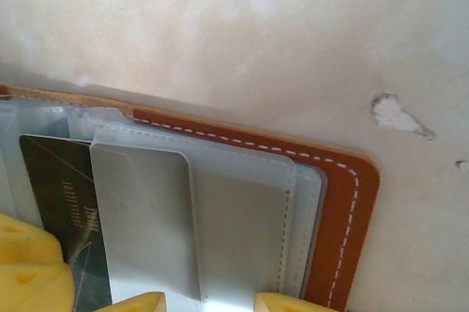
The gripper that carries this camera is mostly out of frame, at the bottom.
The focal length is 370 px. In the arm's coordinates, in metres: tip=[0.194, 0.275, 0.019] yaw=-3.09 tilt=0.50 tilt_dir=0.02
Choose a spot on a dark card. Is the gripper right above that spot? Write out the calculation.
Dark card: pixel (57, 163)
Where the gripper would land: (221, 298)
Offset right in the image ≈ -0.047 m
Offset up in the image ≈ 0.030 m
Image right, in the arm's axes = (cos(yaw), sin(yaw)) = (cos(-3.09), sin(-3.09)) = (-0.999, -0.052)
Image up, in the arm's axes = (-sin(yaw), cos(yaw)) = (0.052, -0.999)
Move = offset right × image right + offset up × image up = -0.047 × (-0.999, -0.052) + 0.030 × (0.052, -0.999) = (0.049, -0.028) m
Target = tip + move = (0.194, 0.275) + (0.049, -0.028) = (0.243, 0.247) m
Distance to move = √(0.049² + (-0.028)²) = 0.056 m
Lined up (within 0.02 m)? 0.056 ≥ 0.02, so no
